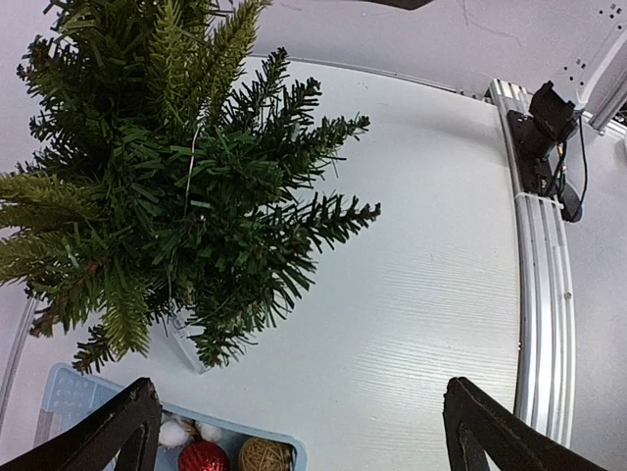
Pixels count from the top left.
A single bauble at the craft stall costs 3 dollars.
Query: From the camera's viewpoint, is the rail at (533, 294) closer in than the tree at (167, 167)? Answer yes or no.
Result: no
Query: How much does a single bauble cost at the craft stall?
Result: A single bauble costs 3 dollars.
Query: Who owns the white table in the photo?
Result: The photo can't tell
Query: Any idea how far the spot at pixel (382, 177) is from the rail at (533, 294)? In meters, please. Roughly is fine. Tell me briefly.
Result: Around 0.29 meters, point to point.
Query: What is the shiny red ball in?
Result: A blue bin
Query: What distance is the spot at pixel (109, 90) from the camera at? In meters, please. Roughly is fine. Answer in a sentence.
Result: The depth is 0.11 meters.
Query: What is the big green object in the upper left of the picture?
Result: It is an artificial Christmas tree.
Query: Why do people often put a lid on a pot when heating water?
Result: A lid traps heat, so the water boils faster.
